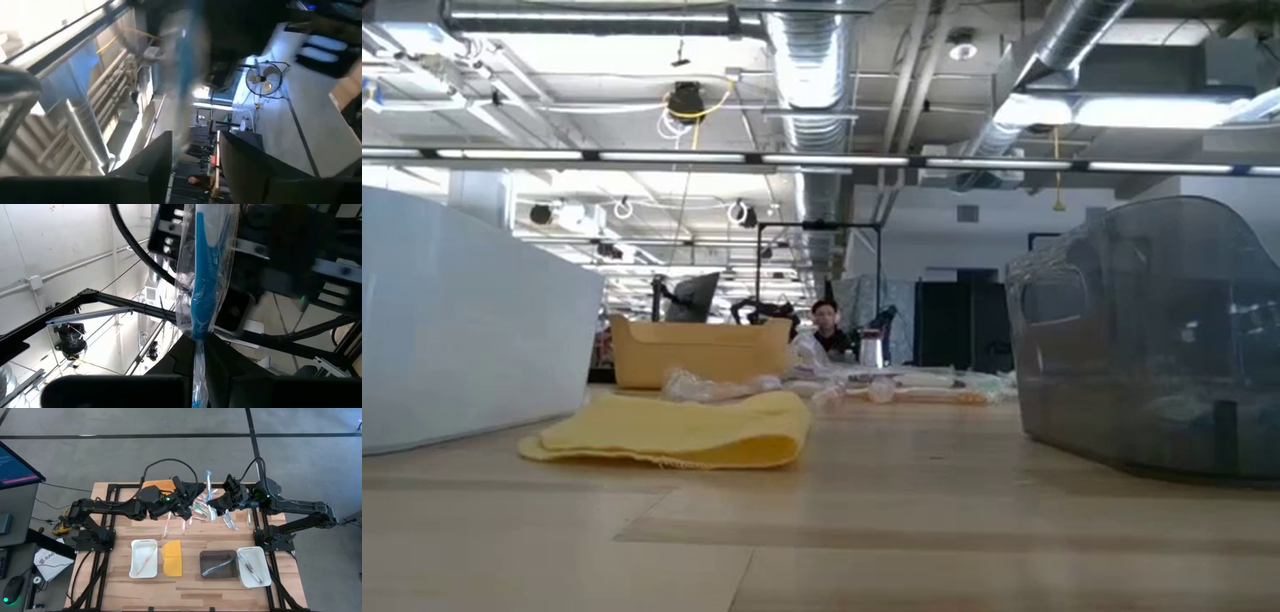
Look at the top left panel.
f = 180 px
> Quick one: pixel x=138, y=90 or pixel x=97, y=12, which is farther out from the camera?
Pixel x=138, y=90, I'd say.
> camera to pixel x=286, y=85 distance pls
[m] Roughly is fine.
Close to 2.9 metres.
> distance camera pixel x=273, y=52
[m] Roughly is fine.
Close to 3.5 metres.
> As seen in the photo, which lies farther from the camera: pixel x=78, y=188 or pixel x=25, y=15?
Pixel x=25, y=15 lies farther out.
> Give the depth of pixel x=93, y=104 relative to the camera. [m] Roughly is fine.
Maybe 3.0 metres.
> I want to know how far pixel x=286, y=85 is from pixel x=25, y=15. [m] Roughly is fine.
The distance is about 3.4 metres.
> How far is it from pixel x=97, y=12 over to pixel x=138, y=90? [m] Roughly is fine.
2.5 metres or so.
